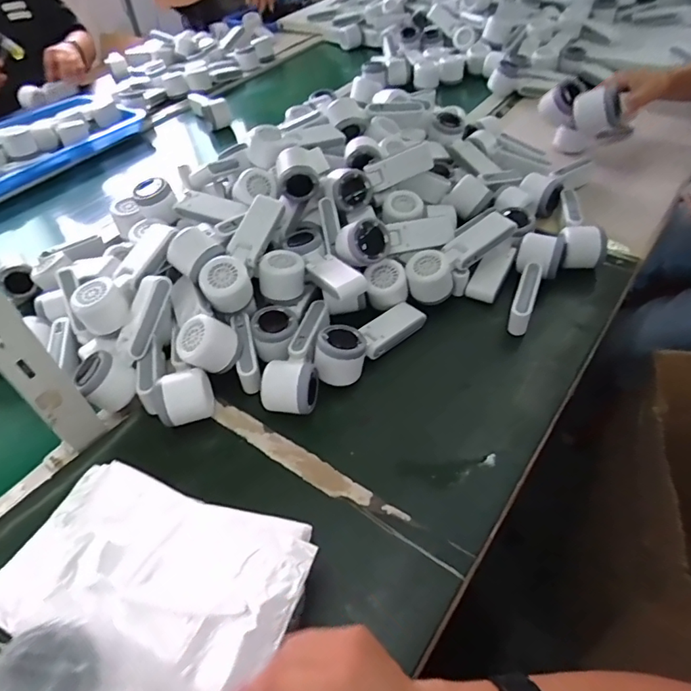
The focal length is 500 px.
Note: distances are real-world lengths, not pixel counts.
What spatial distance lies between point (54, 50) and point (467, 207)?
1238mm

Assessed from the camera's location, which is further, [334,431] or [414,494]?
[334,431]

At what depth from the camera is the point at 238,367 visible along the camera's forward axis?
0.59m

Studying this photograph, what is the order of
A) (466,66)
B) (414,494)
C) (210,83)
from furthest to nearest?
(210,83) > (466,66) > (414,494)

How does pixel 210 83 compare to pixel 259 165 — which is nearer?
pixel 259 165

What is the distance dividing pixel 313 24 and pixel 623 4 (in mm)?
840

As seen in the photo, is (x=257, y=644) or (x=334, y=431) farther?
(x=334, y=431)

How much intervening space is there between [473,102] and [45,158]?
99.5cm

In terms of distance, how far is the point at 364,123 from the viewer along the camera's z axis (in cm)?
85.9

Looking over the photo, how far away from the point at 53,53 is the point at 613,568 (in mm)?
1705

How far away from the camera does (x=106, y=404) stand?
0.58 m

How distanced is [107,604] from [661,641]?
27.42 inches

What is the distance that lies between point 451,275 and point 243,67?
1.05 meters

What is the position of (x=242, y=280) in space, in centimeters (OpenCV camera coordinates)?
(-12.6, -7.9, 61.5)

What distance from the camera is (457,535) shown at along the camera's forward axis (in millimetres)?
478

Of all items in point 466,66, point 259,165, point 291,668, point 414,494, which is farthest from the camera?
point 466,66

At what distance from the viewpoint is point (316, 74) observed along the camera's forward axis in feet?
4.97

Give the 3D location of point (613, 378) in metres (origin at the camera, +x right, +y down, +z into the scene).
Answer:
(0.547, 0.068, 1.029)

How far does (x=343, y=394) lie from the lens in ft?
1.99

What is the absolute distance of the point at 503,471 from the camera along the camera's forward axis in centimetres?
52.2

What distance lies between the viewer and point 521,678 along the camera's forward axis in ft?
1.13

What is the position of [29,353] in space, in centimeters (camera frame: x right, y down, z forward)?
(-29.3, 0.8, 46.6)

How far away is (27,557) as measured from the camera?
1.409 ft
